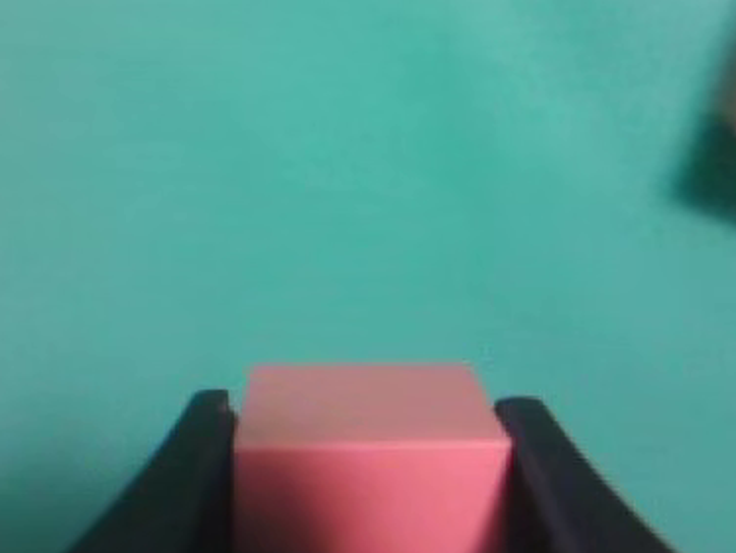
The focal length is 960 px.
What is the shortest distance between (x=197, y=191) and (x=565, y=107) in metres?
0.074

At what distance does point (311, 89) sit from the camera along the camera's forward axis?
18.5 cm

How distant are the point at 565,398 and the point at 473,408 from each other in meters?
0.094

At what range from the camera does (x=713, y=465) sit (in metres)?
0.203

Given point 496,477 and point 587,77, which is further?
point 587,77

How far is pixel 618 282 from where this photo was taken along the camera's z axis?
192 mm

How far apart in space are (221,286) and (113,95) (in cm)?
4.4

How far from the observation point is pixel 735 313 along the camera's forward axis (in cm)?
19.1

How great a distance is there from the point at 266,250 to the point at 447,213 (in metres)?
0.038

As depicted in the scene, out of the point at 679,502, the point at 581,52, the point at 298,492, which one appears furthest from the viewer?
the point at 679,502

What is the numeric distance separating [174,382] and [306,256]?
0.041 meters

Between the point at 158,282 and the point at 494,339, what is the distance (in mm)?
70

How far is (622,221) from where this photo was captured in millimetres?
187

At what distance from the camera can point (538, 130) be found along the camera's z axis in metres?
0.183

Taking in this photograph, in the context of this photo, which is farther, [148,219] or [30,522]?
[30,522]

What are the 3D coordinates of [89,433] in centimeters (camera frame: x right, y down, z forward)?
(-6.1, 3.4, 21.6)

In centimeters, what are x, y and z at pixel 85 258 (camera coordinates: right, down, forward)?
(-5.8, -0.4, 20.0)

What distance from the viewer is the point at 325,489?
102mm

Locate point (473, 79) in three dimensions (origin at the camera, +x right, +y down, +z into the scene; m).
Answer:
(0.020, -0.037, 0.181)

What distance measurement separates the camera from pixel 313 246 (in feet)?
0.644

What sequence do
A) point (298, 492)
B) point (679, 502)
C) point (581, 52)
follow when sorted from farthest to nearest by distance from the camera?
1. point (679, 502)
2. point (581, 52)
3. point (298, 492)

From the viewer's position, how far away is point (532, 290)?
195 mm
